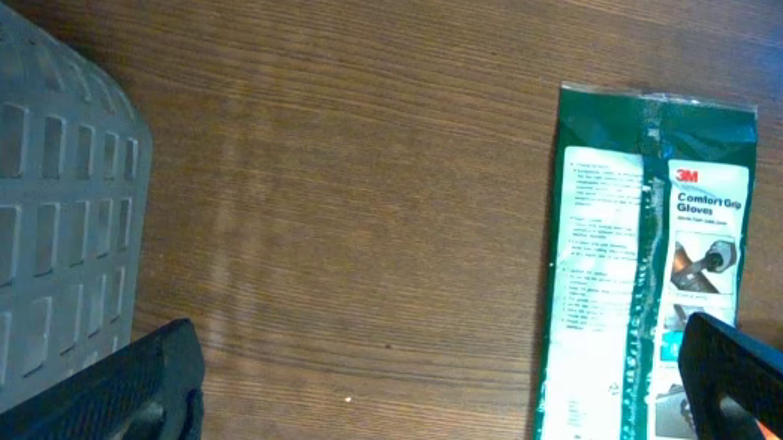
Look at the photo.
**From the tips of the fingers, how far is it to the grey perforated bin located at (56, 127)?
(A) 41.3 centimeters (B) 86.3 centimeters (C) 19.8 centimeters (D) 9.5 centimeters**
C

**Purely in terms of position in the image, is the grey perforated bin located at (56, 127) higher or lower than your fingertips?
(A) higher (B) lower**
A

